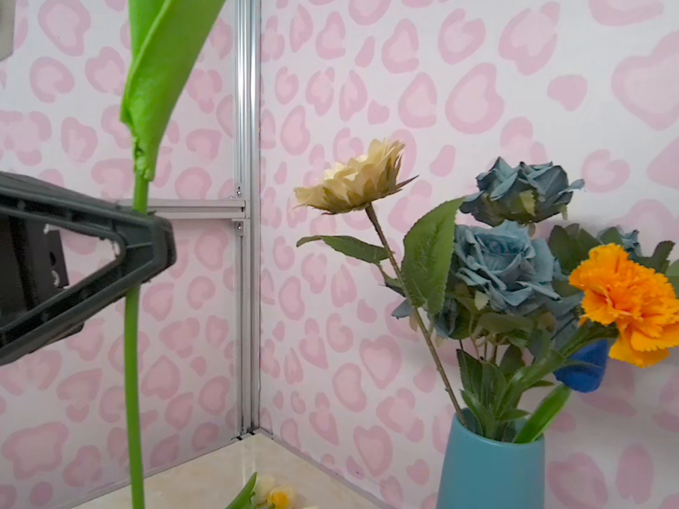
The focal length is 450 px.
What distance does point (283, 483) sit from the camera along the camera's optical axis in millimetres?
652

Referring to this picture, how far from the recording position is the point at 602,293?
29.9 cm

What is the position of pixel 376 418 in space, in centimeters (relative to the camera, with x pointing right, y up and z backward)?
(5.0, -23.1, -67.5)

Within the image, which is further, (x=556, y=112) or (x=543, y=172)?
(x=556, y=112)

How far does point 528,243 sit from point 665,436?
9.26 inches

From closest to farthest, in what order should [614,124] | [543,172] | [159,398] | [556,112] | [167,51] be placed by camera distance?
[167,51] → [543,172] → [614,124] → [556,112] → [159,398]

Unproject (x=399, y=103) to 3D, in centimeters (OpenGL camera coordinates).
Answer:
(7.3, 18.6, -63.9)

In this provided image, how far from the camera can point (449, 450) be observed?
40.8 cm

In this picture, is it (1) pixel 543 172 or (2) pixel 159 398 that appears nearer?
(1) pixel 543 172

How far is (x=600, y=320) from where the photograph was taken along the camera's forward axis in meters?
0.290

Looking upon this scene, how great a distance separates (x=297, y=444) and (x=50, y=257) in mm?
700

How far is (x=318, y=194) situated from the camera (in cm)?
36.5

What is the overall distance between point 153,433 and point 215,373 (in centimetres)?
15.1

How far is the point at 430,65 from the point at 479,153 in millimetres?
127

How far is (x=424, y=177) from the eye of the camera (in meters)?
0.618

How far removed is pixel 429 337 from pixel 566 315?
11.8 centimetres

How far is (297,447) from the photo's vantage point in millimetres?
792

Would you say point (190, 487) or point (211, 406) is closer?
point (190, 487)

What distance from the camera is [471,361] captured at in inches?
17.90

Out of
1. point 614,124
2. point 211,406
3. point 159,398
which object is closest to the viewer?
point 614,124

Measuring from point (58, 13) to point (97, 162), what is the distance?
0.624ft

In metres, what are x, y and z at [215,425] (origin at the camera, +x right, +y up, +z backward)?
(-0.243, -0.312, -0.829)

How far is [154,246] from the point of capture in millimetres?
143
